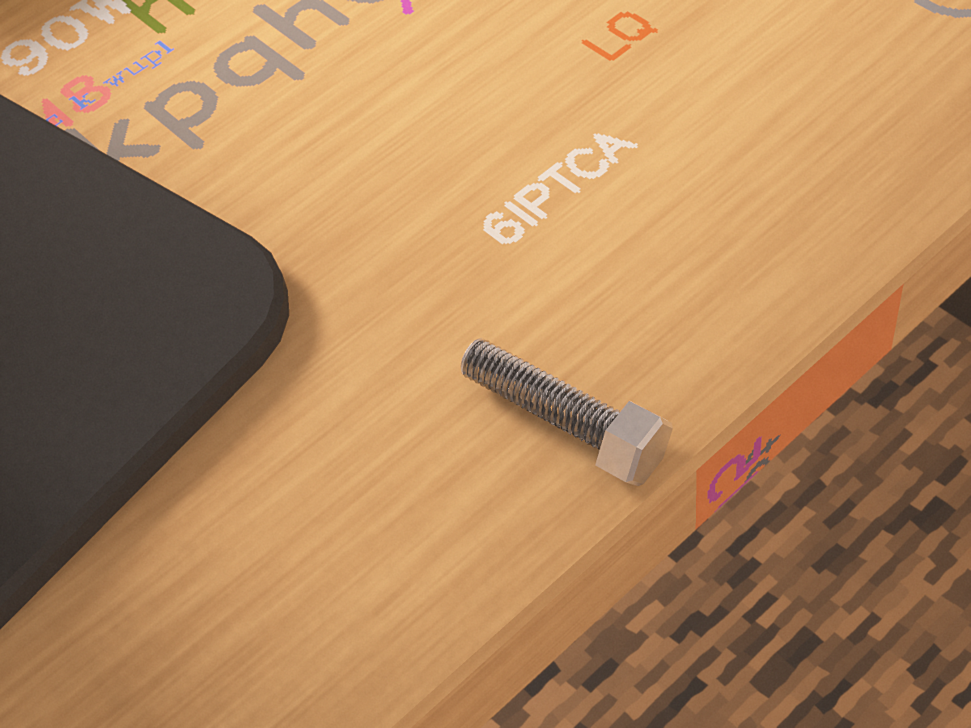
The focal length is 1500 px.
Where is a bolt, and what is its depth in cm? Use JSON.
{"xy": [574, 412], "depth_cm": 32.4}
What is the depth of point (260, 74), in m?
0.42
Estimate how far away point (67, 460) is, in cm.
33.2
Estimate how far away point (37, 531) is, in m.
0.32
